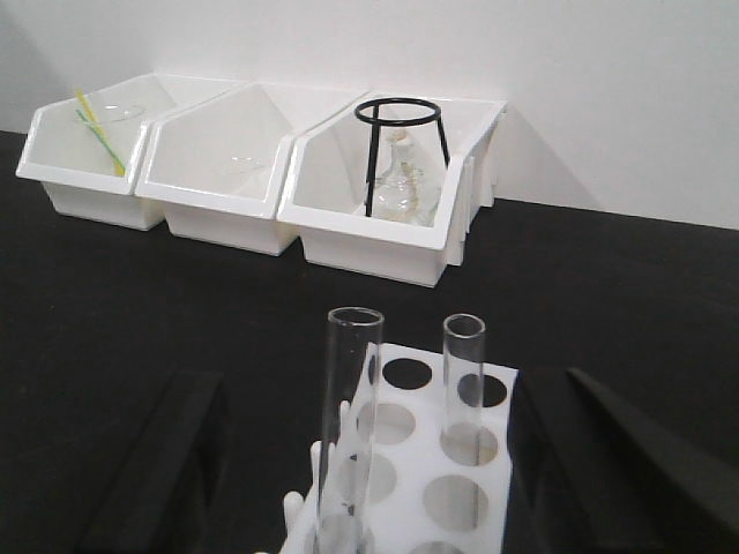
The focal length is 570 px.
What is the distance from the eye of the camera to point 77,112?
0.656 metres

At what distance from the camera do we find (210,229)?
57.4cm

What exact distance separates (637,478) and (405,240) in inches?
15.54

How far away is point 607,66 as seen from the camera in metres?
0.570

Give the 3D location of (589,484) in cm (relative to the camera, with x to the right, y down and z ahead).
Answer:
(2.9, 3.0, 7.8)

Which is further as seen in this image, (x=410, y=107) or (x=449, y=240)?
(x=410, y=107)

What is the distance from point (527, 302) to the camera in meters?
0.491

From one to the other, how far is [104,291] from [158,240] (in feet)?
0.313

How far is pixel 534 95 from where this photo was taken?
60.8 cm

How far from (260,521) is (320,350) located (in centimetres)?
14.5

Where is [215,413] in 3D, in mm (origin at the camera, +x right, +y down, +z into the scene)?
(-27, 27, 100)

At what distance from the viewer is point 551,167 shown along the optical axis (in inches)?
25.10

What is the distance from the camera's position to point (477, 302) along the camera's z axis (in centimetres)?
49.0

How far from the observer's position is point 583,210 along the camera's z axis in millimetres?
642

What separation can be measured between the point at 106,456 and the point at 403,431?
0.563ft

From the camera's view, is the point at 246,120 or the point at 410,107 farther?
the point at 246,120

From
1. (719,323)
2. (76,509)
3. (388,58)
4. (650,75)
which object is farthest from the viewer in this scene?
(388,58)

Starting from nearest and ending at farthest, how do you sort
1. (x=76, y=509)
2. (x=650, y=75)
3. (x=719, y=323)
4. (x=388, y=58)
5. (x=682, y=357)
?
(x=76, y=509)
(x=682, y=357)
(x=719, y=323)
(x=650, y=75)
(x=388, y=58)

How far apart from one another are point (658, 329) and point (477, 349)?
0.307 meters

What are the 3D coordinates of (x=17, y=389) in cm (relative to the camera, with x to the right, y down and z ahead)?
(-24.9, 9.1, 40.6)

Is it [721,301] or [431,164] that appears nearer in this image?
[721,301]

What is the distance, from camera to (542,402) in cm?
9.6

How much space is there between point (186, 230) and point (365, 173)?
0.200m
